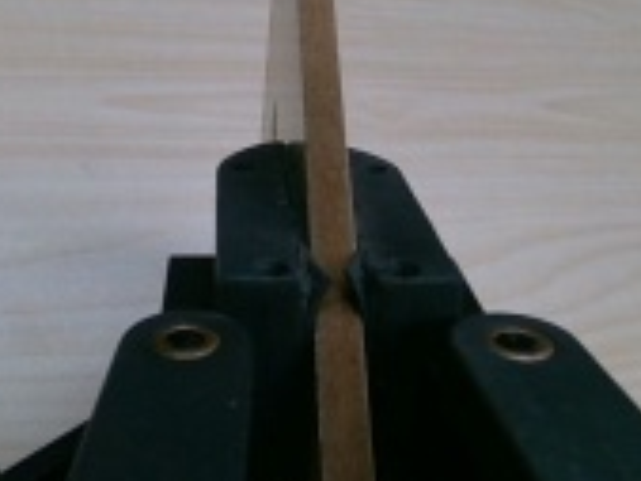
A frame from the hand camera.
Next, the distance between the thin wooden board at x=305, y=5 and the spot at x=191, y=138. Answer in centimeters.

It comes to 16.5 centimeters.

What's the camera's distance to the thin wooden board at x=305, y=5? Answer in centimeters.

That's 10.3 centimeters.

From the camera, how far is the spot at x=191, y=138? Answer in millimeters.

Somewhere near 263 millimeters.

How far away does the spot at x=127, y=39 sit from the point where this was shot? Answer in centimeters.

It's roughly 27.2 centimeters from the lens.

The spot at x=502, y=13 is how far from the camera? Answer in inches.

The depth is 14.2 inches.

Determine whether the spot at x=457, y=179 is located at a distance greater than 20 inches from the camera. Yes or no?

No.

